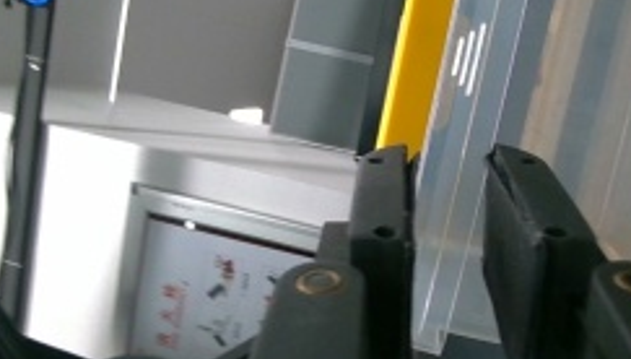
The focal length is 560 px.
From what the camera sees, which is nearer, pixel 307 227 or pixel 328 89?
pixel 307 227

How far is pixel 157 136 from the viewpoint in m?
1.644

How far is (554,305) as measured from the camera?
0.077 m

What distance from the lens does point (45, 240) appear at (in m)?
1.622

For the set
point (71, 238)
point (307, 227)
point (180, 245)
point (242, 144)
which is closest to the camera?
point (307, 227)

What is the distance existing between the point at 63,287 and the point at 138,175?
0.395 metres

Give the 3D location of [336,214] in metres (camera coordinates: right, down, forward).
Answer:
(0.053, 0.080, 1.313)

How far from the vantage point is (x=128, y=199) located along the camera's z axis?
59.97 inches

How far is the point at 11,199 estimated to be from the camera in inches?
62.21

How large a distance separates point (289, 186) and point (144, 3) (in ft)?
4.329

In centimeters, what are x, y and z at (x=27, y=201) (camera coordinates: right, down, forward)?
(-74.6, 5.6, 157.9)

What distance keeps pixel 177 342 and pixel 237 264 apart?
28.0 centimetres

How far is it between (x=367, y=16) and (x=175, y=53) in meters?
1.056

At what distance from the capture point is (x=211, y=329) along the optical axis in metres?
1.485

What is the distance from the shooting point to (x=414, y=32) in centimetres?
19.4

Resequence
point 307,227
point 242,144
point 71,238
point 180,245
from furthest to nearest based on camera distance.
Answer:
point 242,144 → point 71,238 → point 180,245 → point 307,227

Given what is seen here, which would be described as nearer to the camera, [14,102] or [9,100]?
[14,102]

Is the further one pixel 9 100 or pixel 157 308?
pixel 9 100

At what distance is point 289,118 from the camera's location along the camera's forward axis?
1883 mm

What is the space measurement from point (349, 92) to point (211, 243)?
0.656 metres

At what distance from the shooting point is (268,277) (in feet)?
4.613

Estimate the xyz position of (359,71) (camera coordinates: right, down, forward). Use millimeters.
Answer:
(144, -341, 1765)

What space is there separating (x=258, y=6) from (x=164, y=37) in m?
0.771
